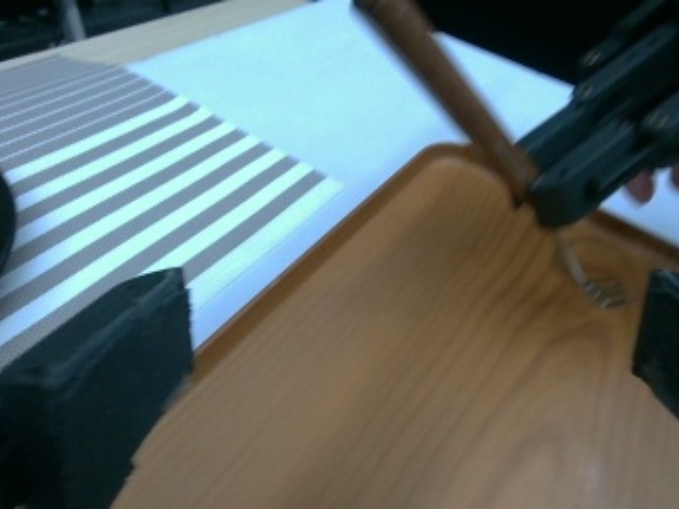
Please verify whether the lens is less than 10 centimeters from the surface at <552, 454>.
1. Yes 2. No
2

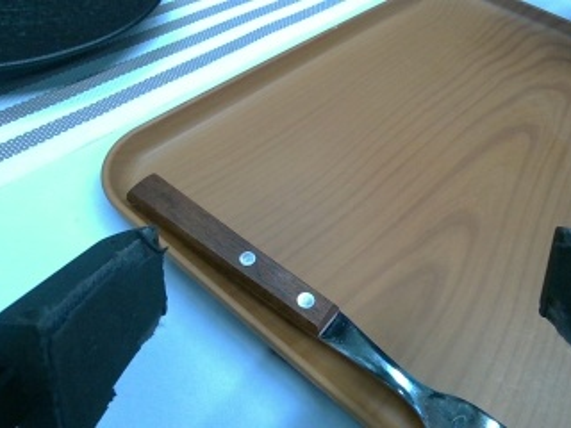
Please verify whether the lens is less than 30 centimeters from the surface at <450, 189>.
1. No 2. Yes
2

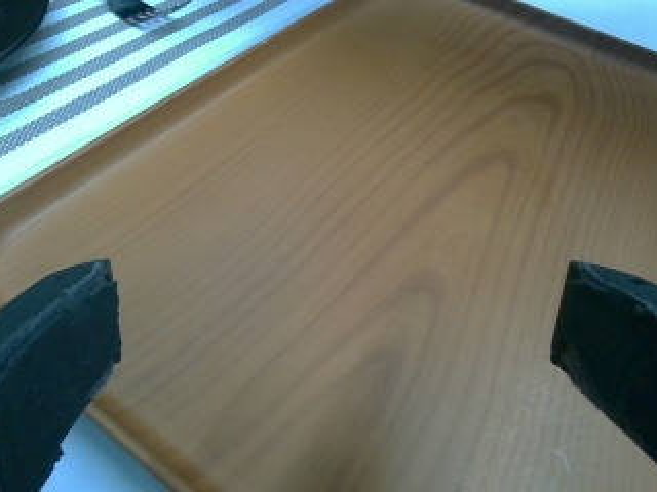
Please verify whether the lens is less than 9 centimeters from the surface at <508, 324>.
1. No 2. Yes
1

